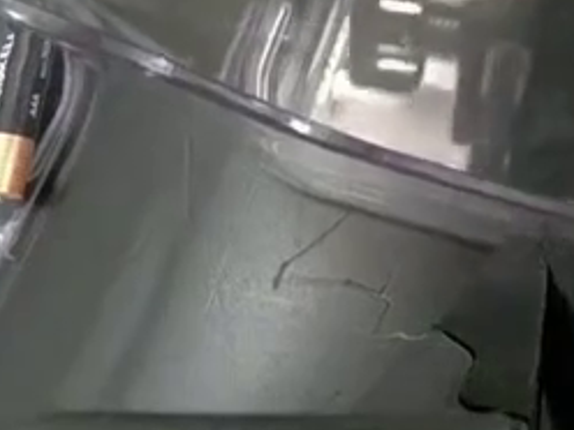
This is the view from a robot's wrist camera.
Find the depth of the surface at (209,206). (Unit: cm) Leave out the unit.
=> 19.0
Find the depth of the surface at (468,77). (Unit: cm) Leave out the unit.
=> 18.6
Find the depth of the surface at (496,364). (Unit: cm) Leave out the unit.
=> 6.5
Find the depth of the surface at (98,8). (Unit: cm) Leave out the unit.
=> 20.1
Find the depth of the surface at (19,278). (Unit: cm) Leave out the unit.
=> 19.4
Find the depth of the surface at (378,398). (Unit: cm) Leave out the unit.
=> 6.3
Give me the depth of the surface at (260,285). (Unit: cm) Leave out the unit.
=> 18.5
